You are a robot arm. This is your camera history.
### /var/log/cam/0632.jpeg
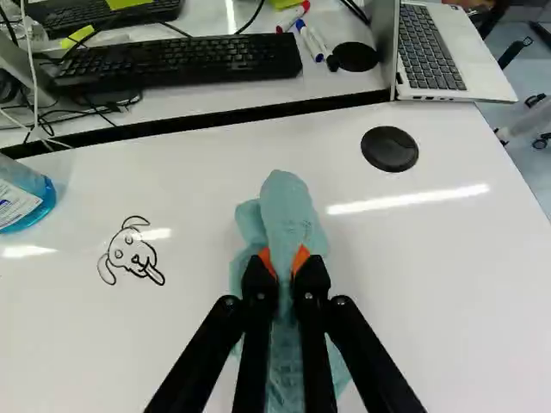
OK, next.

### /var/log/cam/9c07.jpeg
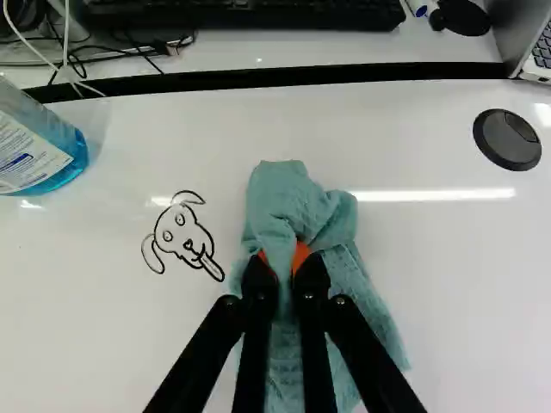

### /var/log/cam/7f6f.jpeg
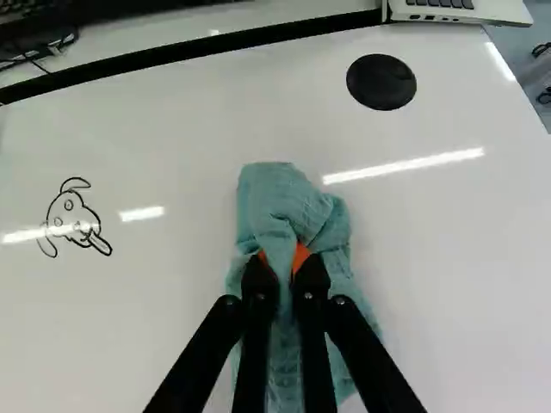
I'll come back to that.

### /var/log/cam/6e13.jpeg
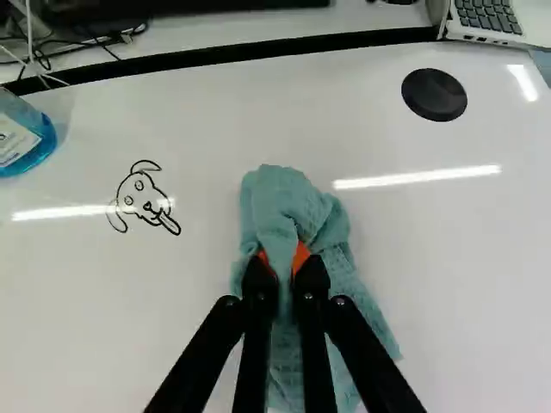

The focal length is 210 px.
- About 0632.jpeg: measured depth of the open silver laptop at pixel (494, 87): 356 mm
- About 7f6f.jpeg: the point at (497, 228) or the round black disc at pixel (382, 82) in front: The point at (497, 228)
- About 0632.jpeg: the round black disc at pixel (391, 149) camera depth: 328 mm
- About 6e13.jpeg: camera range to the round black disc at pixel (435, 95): 280 mm
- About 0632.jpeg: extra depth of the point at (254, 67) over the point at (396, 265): 89 mm
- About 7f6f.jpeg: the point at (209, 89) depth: 265 mm
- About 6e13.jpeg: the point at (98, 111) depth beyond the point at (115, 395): 84 mm
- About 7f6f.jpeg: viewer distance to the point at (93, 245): 221 mm
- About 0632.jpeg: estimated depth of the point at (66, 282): 260 mm
